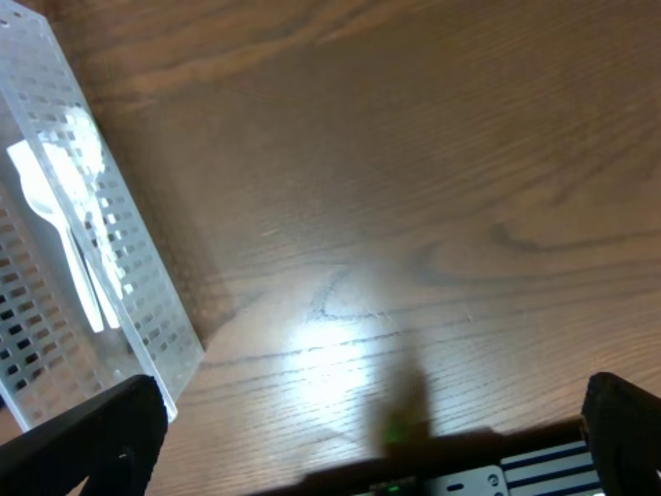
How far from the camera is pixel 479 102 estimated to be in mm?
346

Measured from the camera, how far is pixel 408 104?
354 millimetres

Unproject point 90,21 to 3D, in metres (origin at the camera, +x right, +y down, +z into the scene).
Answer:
(-0.194, -0.184, 0.374)

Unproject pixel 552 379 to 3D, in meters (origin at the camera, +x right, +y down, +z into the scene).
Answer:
(0.202, 0.120, 0.390)

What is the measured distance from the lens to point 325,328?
0.41m

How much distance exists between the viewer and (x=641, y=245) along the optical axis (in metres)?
0.35

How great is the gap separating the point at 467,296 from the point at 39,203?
14.83 inches

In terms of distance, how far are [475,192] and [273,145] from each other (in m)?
0.17

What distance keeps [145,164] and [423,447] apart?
1.189ft

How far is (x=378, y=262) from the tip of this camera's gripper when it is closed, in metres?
0.30

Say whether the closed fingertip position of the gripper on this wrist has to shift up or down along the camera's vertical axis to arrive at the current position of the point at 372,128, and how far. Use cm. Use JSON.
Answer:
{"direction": "up", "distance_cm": 13.2}

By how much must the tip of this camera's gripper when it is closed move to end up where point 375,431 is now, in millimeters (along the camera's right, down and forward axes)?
(36, 142, 331)

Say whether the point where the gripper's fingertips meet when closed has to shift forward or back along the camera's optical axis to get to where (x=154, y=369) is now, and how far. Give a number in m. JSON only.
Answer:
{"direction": "forward", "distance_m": 0.248}

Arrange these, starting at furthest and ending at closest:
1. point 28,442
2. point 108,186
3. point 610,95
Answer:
point 108,186
point 610,95
point 28,442

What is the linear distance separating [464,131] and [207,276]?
25.6 centimetres

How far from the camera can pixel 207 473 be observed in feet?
1.52

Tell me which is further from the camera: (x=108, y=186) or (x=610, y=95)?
(x=108, y=186)

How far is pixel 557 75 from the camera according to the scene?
334mm

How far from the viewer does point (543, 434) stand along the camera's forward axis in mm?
404

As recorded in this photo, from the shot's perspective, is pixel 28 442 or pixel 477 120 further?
pixel 477 120

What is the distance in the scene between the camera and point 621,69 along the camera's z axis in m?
0.33

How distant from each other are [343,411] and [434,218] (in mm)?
202

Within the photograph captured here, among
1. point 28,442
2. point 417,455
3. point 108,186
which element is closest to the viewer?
point 28,442

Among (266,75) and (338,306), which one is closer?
(266,75)

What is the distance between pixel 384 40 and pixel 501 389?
12.54 inches

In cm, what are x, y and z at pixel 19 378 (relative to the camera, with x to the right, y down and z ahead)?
(-24.6, 10.4, 37.3)

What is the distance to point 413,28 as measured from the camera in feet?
1.12
